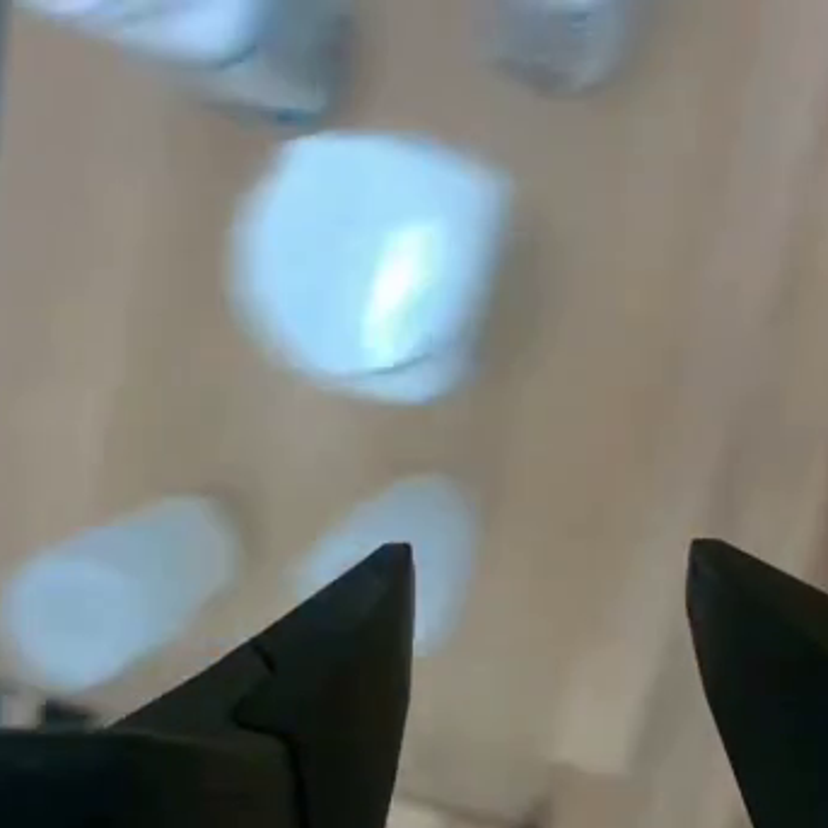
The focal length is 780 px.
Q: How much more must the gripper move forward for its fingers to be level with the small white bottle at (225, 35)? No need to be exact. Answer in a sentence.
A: The forward offset of the small white bottle at (225, 35) from the gripper's fingertips along the gripper's pointing direction is 19 cm.
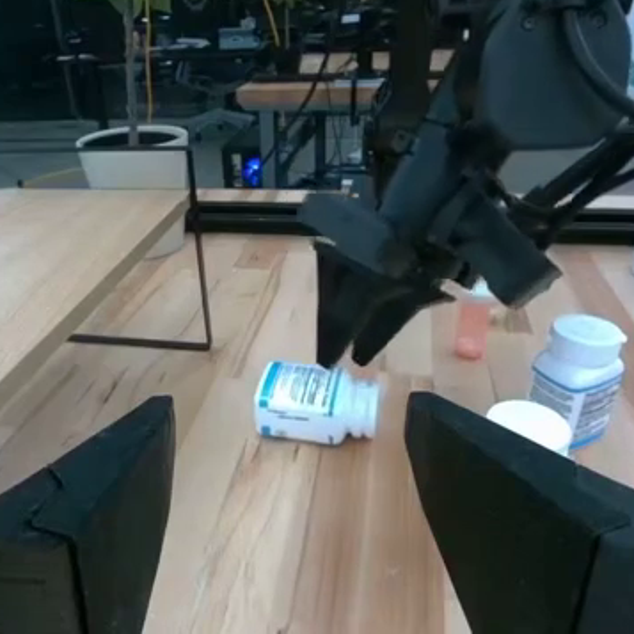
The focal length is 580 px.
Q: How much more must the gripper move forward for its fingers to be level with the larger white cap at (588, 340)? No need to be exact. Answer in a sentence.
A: The forward offset of the larger white cap at (588, 340) from the gripper's fingertips along the gripper's pointing direction is 23 cm.
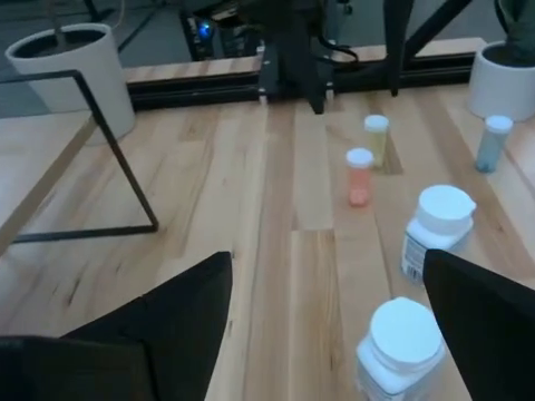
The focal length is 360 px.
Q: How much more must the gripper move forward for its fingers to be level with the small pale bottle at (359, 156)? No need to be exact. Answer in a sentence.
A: The forward offset of the small pale bottle at (359, 156) from the gripper's fingertips along the gripper's pointing direction is 26 cm.
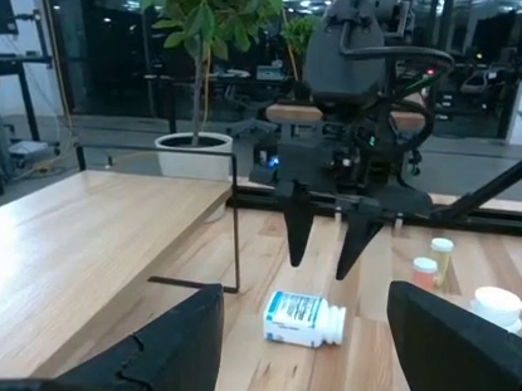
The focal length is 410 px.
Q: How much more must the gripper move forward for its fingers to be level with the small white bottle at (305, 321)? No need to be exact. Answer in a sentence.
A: The forward offset of the small white bottle at (305, 321) from the gripper's fingertips along the gripper's pointing direction is 27 cm.
